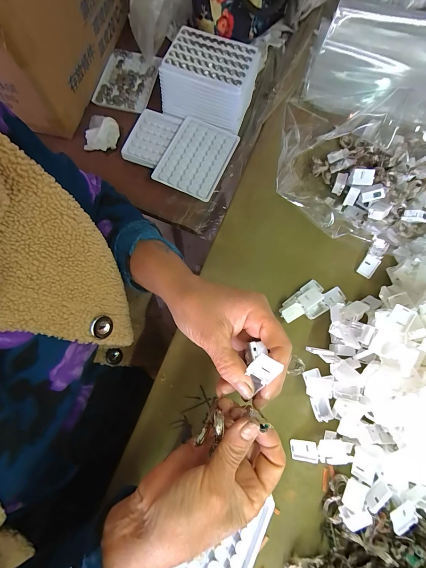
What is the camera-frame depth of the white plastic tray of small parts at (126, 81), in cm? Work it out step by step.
Edges: (133, 52), (118, 110)
Actual size across the line of sight ~ 10.5 cm
Size in the image = sqrt((133 - 118)**2 + (110 - 52)**2) = 60 px
Focal length ~ 280 px
Distance = focal length * actual size / size in the image = 280 * 10.5 / 60 = 49.0 cm
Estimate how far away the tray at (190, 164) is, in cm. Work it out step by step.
Edges: (214, 125), (180, 192)
Actual size across the line of sight ~ 11.5 cm
Size in the image = sqrt((214 - 180)**2 + (192 - 125)**2) = 75 px
Distance = focal length * actual size / size in the image = 280 * 11.5 / 75 = 42.9 cm
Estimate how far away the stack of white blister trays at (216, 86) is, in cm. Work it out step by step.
Edges: (159, 66), (252, 94)
Actual size across the line of sight ~ 15.1 cm
Size in the image = sqrt((252 - 159)**2 + (94 - 66)**2) = 97 px
Distance = focal length * actual size / size in the image = 280 * 15.1 / 97 = 43.6 cm
